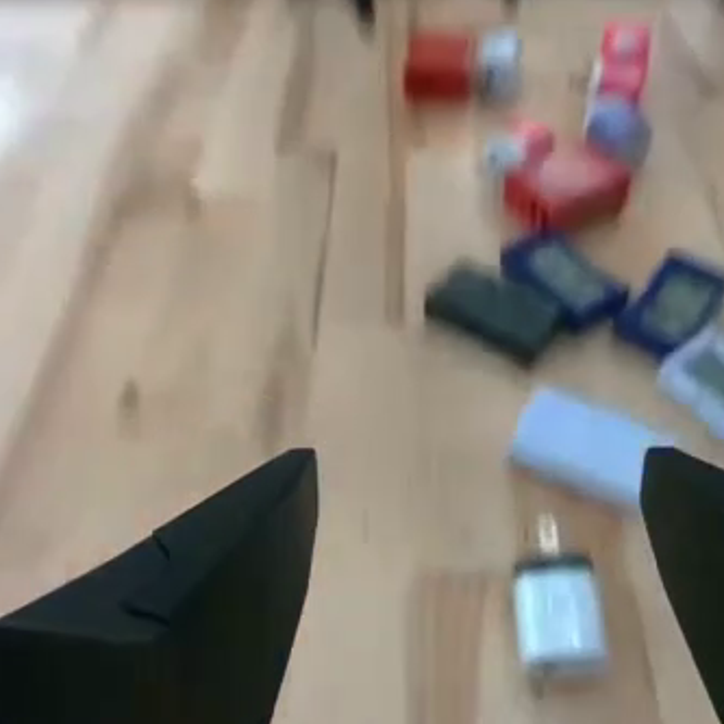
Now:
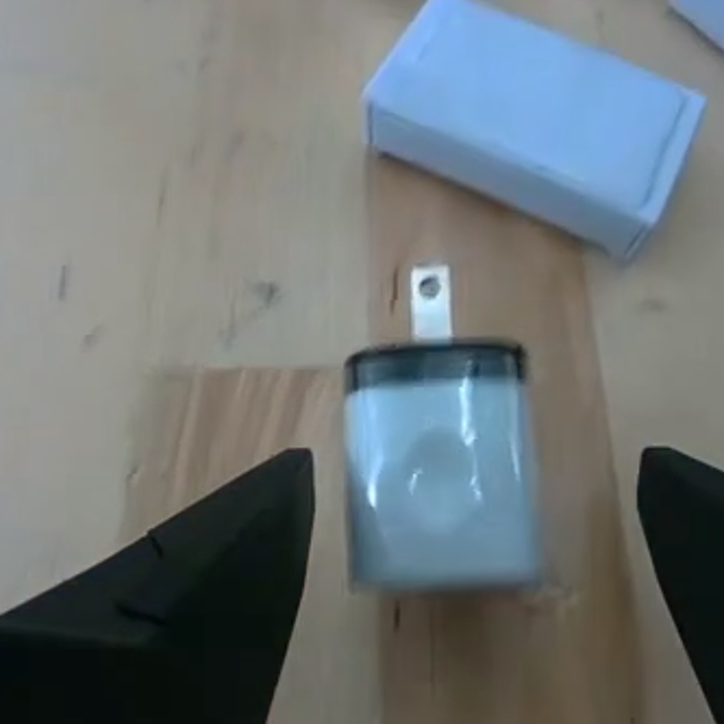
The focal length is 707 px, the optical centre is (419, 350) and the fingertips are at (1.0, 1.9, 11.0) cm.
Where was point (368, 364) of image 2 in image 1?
[530, 565]
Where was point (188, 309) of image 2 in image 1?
[428, 543]
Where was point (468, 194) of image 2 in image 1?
[560, 490]
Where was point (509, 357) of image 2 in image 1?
[586, 562]
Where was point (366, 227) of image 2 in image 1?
[510, 502]
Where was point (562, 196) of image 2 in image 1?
[607, 488]
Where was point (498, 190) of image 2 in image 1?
[576, 488]
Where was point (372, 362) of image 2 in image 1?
[532, 564]
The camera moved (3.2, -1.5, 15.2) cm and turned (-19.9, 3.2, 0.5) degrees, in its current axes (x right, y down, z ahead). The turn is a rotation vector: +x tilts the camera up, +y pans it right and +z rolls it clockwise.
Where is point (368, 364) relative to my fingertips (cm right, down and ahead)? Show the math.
Same point in image 1: (530, 565)
Lens distortion: small
Without the rotation = (530, 565) rotated by (19.9, -3.2, -0.5) degrees = (486, 312)
Shift in x = 486 − 368 = 118 px
Pixels from centre = 486 − 419 = 67 px
Depth = (focal length × move right − pixels from centre × move ahead) ÷ shift = (707 × 3.2 − 67 × 15.2) ÷ 118 = (2262.4 − 1018.4) ÷ 118 = 1244 ÷ 118 = 10.5 cm
Right of the camera = (x − centre x) × depth ÷ focal length = (368 − 419) × 10.5 ÷ 707 = -0.8 cm
Down from the camera = (y − centre y) × depth ÷ focal length = (364 − 350) × 10.5 ÷ 707 = 0.2 cm
From the fingertips = (right, down, depth) − fingertips = (-0.8, 0.2, 10.5) − (1.0, 1.9, 11.0) = (-1.8, -1.7, -0.5) cm
Between the fingers? maybe
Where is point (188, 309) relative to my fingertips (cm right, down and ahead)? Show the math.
Same point in image 1: (428, 543)
Lens distortion: small
Without the rotation = (428, 543) rotated by (19.9, -3.2, -0.5) degrees = (389, 293)
Shift in x = 389 − 188 = 201 px
Pixels from centre = 389 − 419 = -30 px
Depth = (focal length × move right − pixels from centre × move ahead) ÷ shift = (707 × 3.2 − (-30) × 15.2) ÷ 201 = (2262.4 − (-456)) ÷ 201 = 2718.4 ÷ 201 = 13.5 cm
Right of the camera = (x − centre x) × depth ÷ focal length = (188 − 419) × 13.5 ÷ 707 = -4.4 cm
Down from the camera = (y − centre y) × depth ÷ focal length = (309 − 350) × 13.5 ÷ 707 = -0.8 cm
From the fingertips = (right, down, depth) − fingertips = (-4.4, -0.8, 13.5) − (1.0, 1.9, 11.0) = (-5.4, -2.7, 2.5) cm
Between the fingers? no
